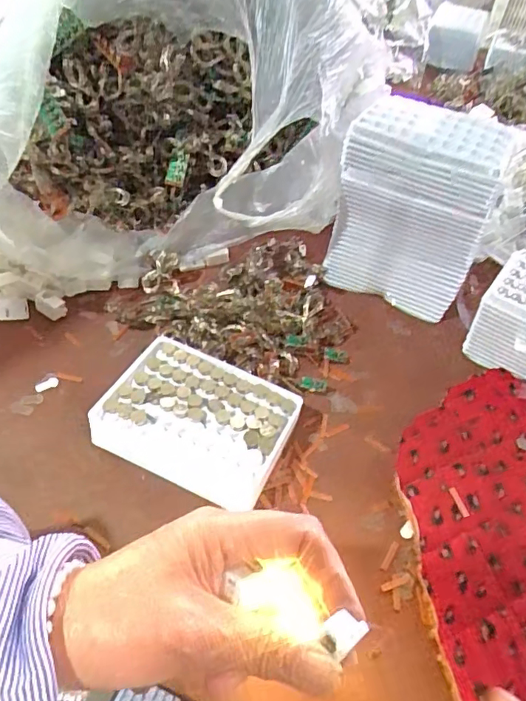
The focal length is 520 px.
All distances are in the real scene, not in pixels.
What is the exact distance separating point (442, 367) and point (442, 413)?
0.057 m

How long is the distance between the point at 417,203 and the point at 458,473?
22.7 centimetres

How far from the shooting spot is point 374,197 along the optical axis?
0.462 meters

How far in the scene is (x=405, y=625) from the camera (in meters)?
0.326

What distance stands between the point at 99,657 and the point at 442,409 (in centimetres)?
32.2

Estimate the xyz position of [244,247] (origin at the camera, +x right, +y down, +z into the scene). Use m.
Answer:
(-0.020, -0.107, 0.538)

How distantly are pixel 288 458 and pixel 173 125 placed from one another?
358 millimetres

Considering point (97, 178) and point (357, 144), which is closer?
point (357, 144)

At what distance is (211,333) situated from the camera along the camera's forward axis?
0.452 metres

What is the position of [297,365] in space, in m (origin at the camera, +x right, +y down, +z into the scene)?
(0.030, 0.014, 0.461)

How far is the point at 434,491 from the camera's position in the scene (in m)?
0.378

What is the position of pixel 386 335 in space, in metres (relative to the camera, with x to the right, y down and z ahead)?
(0.118, -0.014, 0.502)

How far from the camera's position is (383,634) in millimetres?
321

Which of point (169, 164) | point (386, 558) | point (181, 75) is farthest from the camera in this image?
point (169, 164)

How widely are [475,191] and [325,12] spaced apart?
208 millimetres

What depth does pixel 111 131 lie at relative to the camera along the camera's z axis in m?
0.543

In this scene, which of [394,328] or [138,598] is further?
[394,328]

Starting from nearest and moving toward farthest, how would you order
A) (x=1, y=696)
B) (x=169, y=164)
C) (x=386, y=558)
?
(x=1, y=696) → (x=386, y=558) → (x=169, y=164)

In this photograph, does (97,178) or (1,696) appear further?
(97,178)

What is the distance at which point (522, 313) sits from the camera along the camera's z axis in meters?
0.430

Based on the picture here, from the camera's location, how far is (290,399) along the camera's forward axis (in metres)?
0.393

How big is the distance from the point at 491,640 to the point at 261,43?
19.60 inches

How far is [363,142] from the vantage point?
0.441m
